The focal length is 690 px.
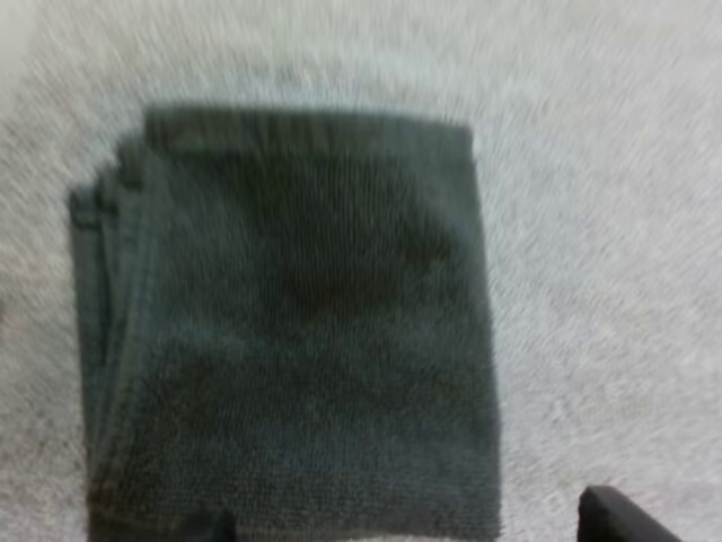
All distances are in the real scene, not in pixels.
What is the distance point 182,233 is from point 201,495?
0.08 m

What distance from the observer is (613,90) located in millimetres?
263

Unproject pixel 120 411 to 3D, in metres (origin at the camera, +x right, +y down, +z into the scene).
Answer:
(-0.072, 0.036, 0.193)

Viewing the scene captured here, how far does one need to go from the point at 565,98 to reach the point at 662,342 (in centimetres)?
10.0

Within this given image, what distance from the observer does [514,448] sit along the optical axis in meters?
0.25

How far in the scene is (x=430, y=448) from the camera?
9.55 inches

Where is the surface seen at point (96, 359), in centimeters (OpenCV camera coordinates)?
(-9.2, 2.5, 22.7)

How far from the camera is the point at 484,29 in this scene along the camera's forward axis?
0.26m

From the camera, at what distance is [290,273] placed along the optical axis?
8.01 inches

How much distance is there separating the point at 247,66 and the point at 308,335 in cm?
10.3

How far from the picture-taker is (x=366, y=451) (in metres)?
0.22

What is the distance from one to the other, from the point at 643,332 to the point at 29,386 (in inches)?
8.65

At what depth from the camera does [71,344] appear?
232 millimetres

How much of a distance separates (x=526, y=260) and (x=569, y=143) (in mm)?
47

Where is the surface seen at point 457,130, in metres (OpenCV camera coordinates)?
(0.029, -0.056, 0.254)

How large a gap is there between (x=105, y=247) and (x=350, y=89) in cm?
10.0

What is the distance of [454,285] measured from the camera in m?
0.25

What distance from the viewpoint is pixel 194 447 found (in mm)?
193
